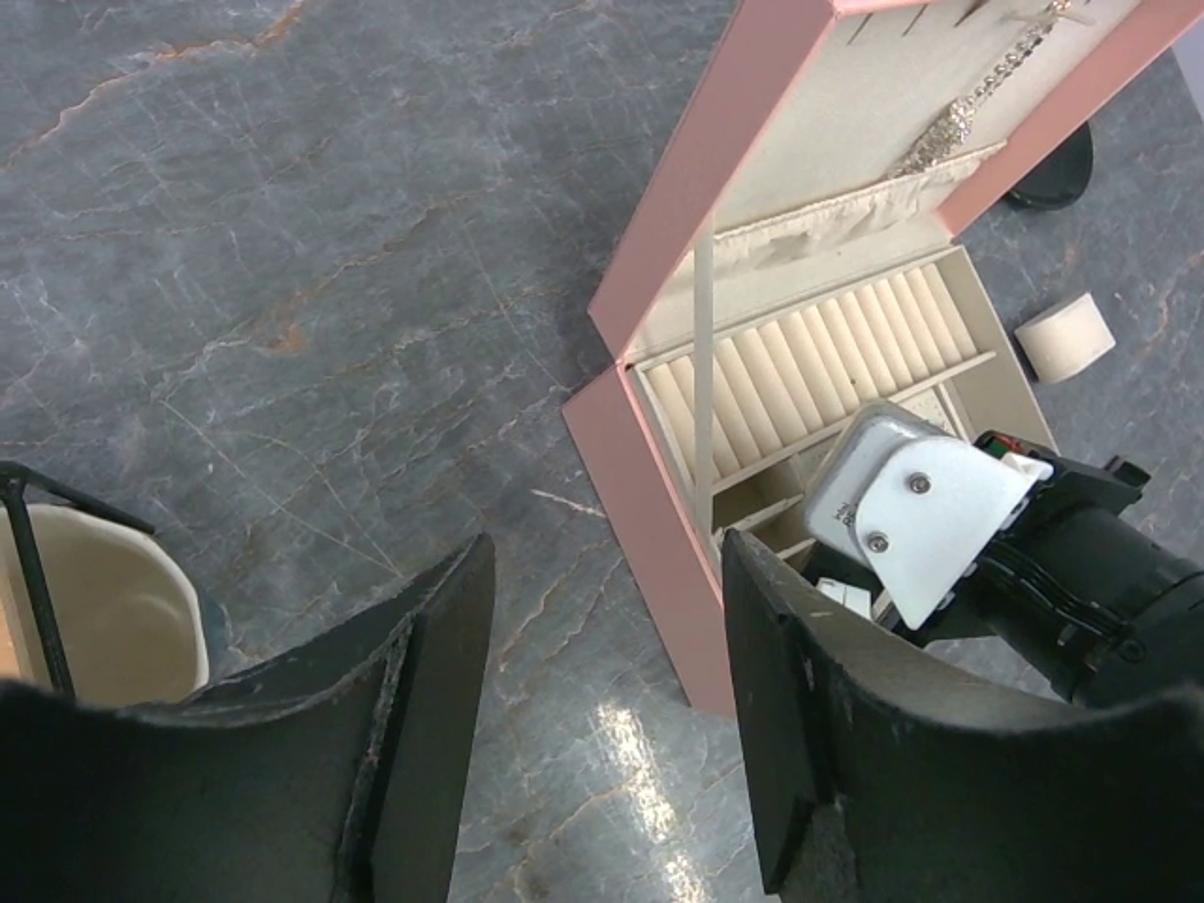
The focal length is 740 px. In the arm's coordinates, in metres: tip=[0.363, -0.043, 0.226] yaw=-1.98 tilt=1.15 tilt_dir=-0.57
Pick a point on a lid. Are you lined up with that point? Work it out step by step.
Lid: at (817, 95)
Going straight down, the gripper lands at: (449, 598)
Offset right in the image: about 0.082 m
Offset up in the image: about 0.151 m
Image right, in the arm's axes = (cos(yaw), sin(yaw)) = (cos(-1.98), sin(-1.98)) = (-0.398, -0.917)
Image up, in the arm's axes = (-sin(yaw), cos(yaw)) = (0.917, -0.398)
Move = offset right * image right + offset up * image up = 0.082 * (-0.398, -0.917) + 0.151 * (0.917, -0.398) = (0.106, -0.135) m
New position = tip + move = (0.363, -0.043) + (0.106, -0.135) = (0.469, -0.178) m
Length of the move = sqrt(0.106^2 + (-0.135)^2) = 0.172 m
Lined up (within 0.02 m)? 0.172 >= 0.02, so no
